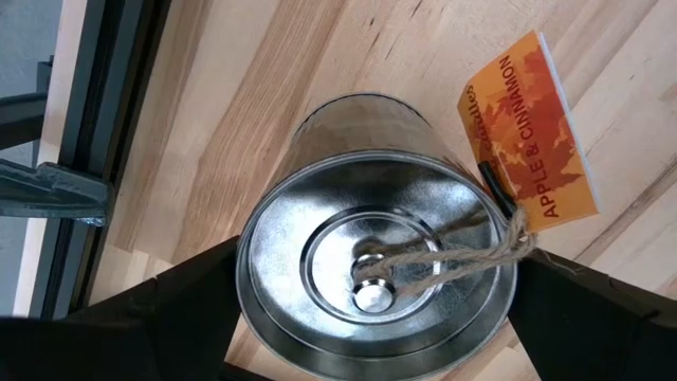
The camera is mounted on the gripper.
Input: Which border of the frame, left or right, lies nearest the orange tag at (513, 109)?
A: right
B: left
Output: A
Input: When the orange tag at (513, 109) is dragged toward the photo's centre, which side of it trails, right or left?
A: right
B: left
Output: A
